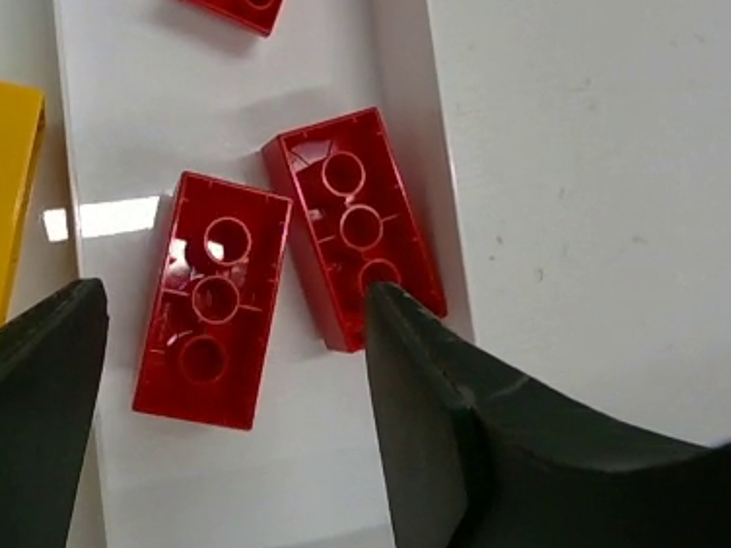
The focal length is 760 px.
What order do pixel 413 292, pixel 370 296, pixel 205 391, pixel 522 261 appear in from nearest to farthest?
pixel 370 296 → pixel 205 391 → pixel 413 292 → pixel 522 261

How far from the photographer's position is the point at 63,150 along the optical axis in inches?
8.02

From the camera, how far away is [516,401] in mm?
92

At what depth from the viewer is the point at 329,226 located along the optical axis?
210 mm

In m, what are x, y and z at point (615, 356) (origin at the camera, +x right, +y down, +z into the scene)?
(0.085, 0.028, 0.277)

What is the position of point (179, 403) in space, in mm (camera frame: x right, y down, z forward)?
(-48, 33, 194)

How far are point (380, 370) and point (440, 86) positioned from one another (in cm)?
9.9

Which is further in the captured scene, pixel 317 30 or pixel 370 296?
pixel 317 30

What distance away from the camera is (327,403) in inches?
9.13

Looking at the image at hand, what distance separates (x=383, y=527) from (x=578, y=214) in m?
0.124

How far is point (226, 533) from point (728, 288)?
201mm

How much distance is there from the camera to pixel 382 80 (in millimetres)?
238

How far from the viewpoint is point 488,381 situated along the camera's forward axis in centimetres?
9.8

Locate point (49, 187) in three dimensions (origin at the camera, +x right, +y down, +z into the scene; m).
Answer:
(-0.088, -0.024, 0.202)

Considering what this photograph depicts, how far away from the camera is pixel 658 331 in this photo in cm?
28.4

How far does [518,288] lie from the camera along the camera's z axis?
0.860 feet

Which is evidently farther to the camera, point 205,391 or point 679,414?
point 679,414

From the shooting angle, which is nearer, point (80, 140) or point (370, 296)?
point (370, 296)

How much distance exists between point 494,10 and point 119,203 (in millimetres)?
145

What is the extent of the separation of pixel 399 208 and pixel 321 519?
0.311 ft

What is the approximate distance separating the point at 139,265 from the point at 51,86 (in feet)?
0.185

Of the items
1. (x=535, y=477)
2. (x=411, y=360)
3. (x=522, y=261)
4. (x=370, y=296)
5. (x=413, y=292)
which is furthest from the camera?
(x=522, y=261)

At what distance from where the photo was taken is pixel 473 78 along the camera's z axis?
258mm
